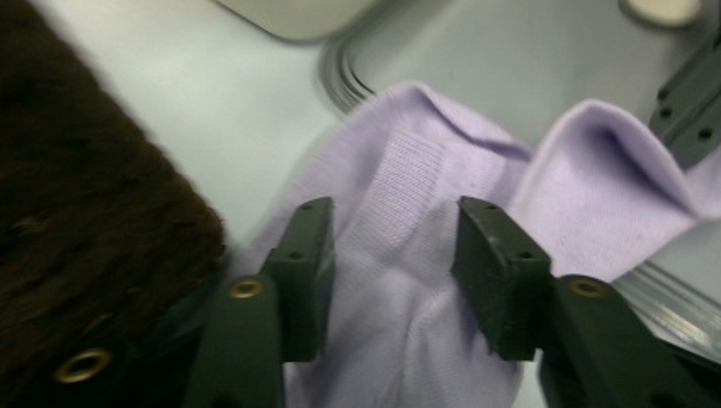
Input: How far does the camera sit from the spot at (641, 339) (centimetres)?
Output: 5.4 cm from the camera.
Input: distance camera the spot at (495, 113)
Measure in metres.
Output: 0.146 m from the camera.
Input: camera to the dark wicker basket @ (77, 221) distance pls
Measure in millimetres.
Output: That's 64 mm.
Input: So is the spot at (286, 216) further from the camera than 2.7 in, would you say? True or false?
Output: True.
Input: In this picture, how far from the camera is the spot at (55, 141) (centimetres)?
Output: The camera is 5.2 cm from the spot at (55, 141).
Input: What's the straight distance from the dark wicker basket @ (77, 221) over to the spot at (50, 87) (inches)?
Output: Around 1.0 in.
